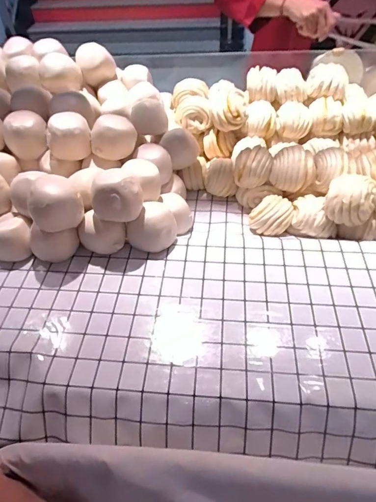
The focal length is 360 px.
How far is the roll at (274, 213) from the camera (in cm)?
73.5
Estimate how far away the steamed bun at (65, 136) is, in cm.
72.3
